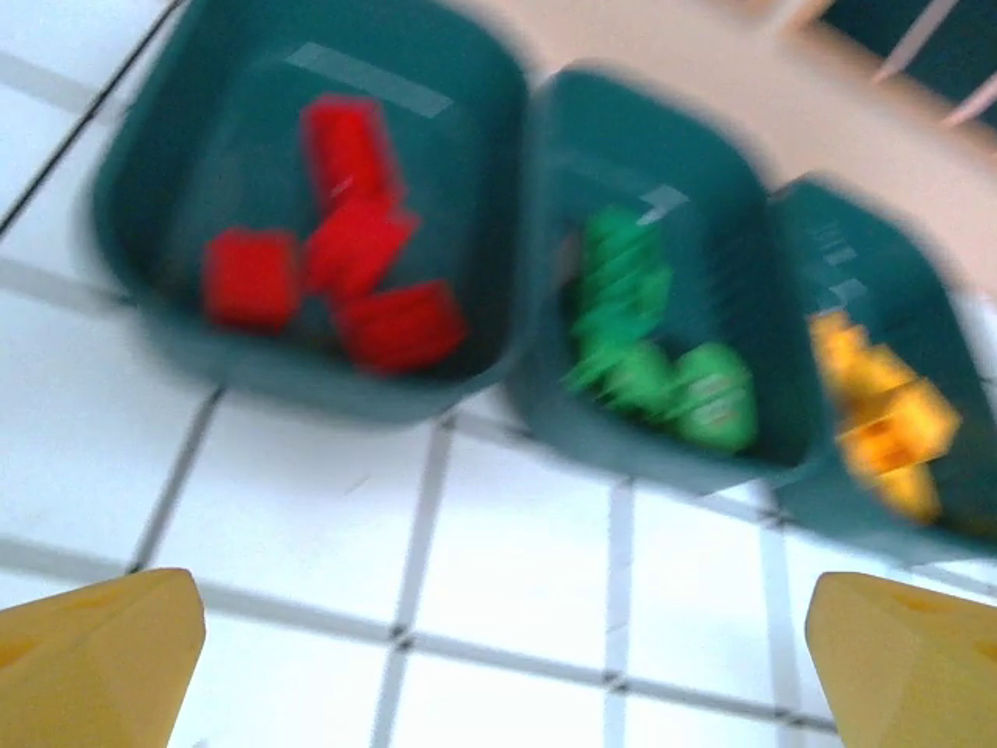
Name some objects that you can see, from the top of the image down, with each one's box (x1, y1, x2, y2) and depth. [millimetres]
dark green plastic bin: [93, 0, 528, 422]; 297 mm
dark green plastic bin: [508, 67, 821, 492]; 393 mm
red block: [304, 97, 405, 212]; 309 mm
dark green plastic bin: [773, 179, 997, 563]; 454 mm
red block: [305, 201, 419, 304]; 270 mm
green toy: [583, 207, 667, 307]; 311 mm
red block: [204, 229, 301, 332]; 263 mm
green toy: [637, 265, 673, 327]; 310 mm
red block: [338, 280, 467, 374]; 282 mm
green toy: [572, 302, 661, 344]; 297 mm
yellow block: [810, 312, 866, 397]; 374 mm
green toy: [565, 333, 632, 391]; 306 mm
green toy: [603, 341, 676, 421]; 309 mm
green toy: [671, 343, 757, 452]; 322 mm
yellow block: [849, 344, 918, 399]; 395 mm
yellow block: [890, 379, 961, 461]; 335 mm
yellow block: [838, 419, 911, 477]; 348 mm
yellow block: [877, 464, 941, 524]; 382 mm

